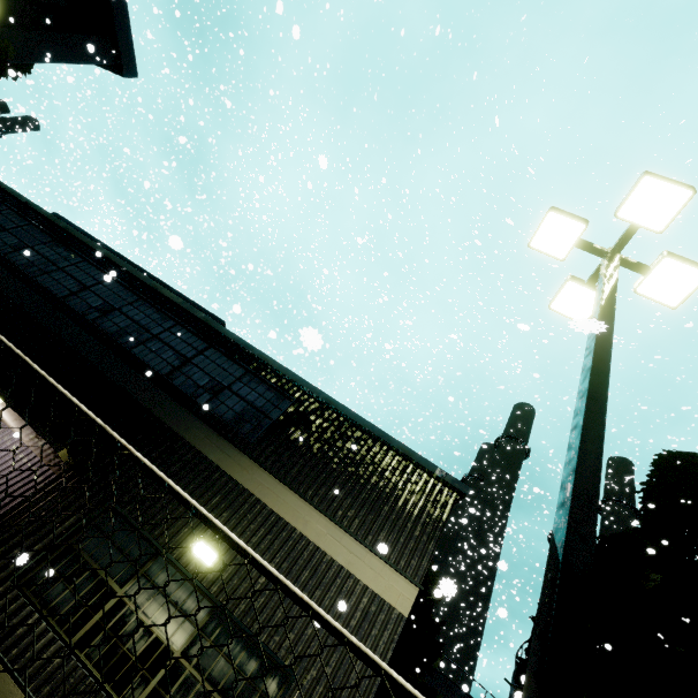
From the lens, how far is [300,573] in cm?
592

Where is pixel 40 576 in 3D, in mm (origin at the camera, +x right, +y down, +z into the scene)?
(-4537, 3349, 5297)

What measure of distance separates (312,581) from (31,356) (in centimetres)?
740

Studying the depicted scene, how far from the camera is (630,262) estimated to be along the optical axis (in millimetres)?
5972

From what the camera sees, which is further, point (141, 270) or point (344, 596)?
point (141, 270)

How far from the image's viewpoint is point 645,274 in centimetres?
595

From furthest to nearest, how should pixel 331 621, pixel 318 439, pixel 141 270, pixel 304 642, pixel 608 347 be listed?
pixel 141 270 > pixel 318 439 > pixel 304 642 > pixel 608 347 > pixel 331 621

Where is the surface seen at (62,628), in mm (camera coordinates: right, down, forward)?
(-3942, 3843, 4955)

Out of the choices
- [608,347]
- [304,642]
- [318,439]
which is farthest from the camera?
[318,439]

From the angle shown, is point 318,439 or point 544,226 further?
point 318,439

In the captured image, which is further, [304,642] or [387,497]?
[387,497]

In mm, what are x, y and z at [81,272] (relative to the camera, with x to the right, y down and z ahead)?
(-7532, -2127, 10179)

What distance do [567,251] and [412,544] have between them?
18.9 ft

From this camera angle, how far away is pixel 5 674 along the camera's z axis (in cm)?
444

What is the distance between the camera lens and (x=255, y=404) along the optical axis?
27.0ft

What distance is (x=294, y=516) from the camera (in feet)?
21.4

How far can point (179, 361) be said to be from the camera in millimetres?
8671

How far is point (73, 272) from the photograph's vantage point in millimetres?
10112

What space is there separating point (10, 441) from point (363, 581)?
8.52 m

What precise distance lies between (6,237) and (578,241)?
574 inches

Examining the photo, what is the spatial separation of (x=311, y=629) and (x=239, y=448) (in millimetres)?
3239

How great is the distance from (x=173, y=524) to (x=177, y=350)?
4240 mm

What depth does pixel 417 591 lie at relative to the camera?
610cm
